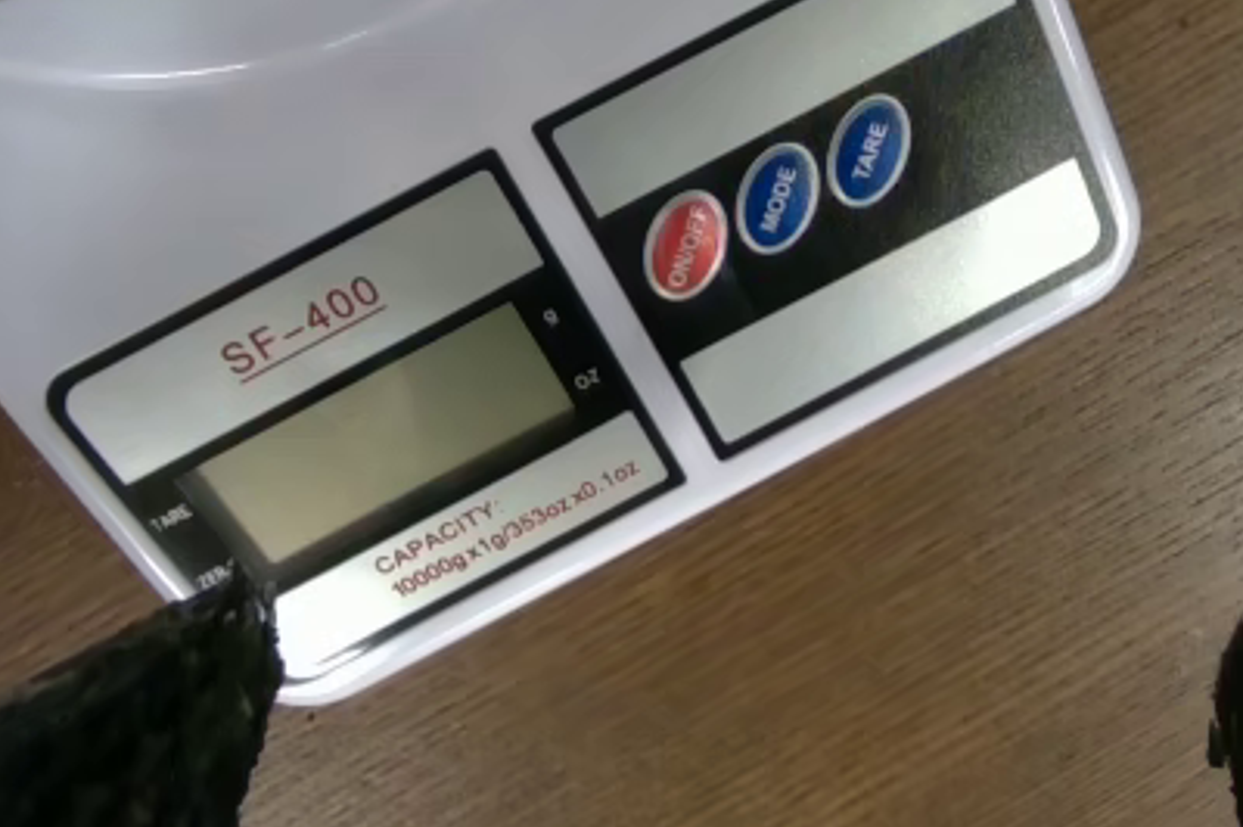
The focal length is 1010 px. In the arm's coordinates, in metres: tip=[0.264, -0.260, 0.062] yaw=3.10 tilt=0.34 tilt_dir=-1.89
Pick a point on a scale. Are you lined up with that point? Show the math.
Scale: pixel (793, 359)
Where the gripper would land: (723, 473)
Error right in the image ≈ 0.010 m
Error up in the image ≈ 0.017 m
Image right, in the arm's axes = (cos(yaw), sin(yaw)) = (cos(3.10), sin(3.10)) = (-0.999, 0.042)
Image up, in the arm's axes = (-sin(yaw), cos(yaw)) = (-0.042, -0.999)
Move = error right · image right + error up · image up = 0.010 · (-0.999, 0.042) + 0.017 · (-0.042, -0.999) = (-0.011, -0.017) m
Target = tip + move = (0.264, -0.260) + (-0.011, -0.017) = (0.253, -0.277) m
Length of the move = √((-0.011)² + (-0.017)²) = 0.02025 m
Lined up (within 0.02 m)? 0.02025 ≥ 0.02, so no
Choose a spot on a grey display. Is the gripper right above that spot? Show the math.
Grey display: pixel (377, 436)
Where the gripper would land: (723, 473)
Error right in the image ≈ -0.048 m
Error up in the image ≈ 0.007 m
Image right, in the arm's axes = (cos(yaw), sin(yaw)) = (cos(3.10), sin(3.10)) = (-0.999, 0.042)
Image up, in the arm's axes = (-sin(yaw), cos(yaw)) = (-0.042, -0.999)
Move = error right · image right + error up · image up = -0.048 · (-0.999, 0.042) + 0.007 · (-0.042, -0.999) = (0.048, -0.009) m
Target = tip + move = (0.264, -0.260) + (0.048, -0.009) = (0.312, -0.269) m
Length of the move = √(0.048² + (-0.009)²) = 0.049 m
Lined up (within 0.02 m)? 0.049 ≥ 0.02, so no
